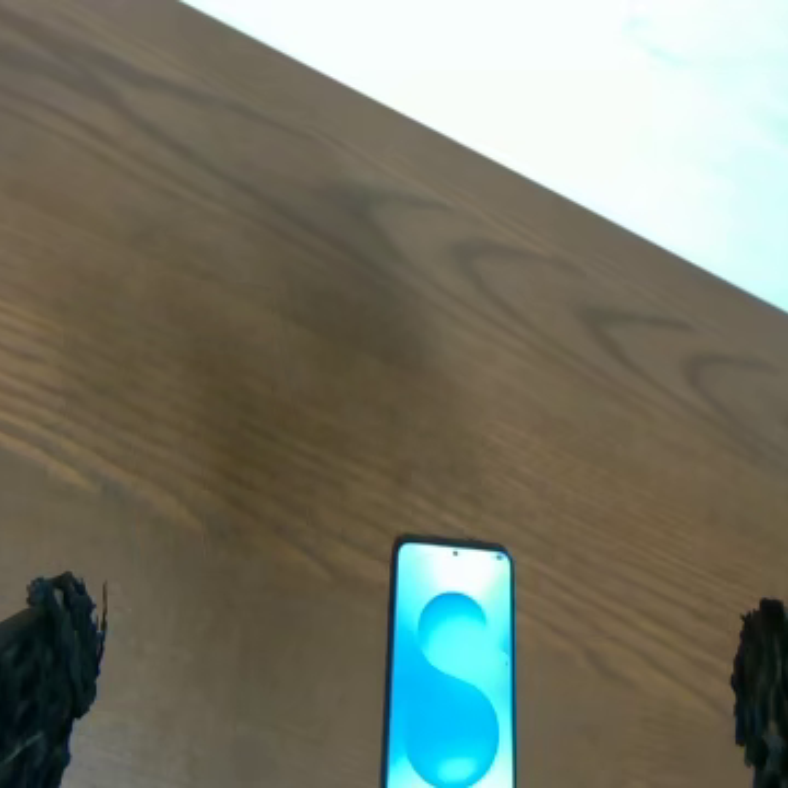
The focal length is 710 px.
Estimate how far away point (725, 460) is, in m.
0.54
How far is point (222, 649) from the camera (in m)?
0.37
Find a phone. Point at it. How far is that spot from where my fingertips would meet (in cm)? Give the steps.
Where the fingertips would meet: pixel (409, 646), depth ~ 9.5 cm
Phone: pixel (447, 708), depth ~ 38.9 cm
Forward = object depth - fingertip depth = 38.9 - 9.5 = 29.4 cm
Right of the fingertips ~ 1.8 cm
Down from the fingertips ~ 13.8 cm
Total distance = sqrt(forward**2 + right**2 + down**2) = sqrt(29.4**2 + 1.8**2 + 13.8**2) = 32.5 cm
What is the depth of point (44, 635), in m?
0.09
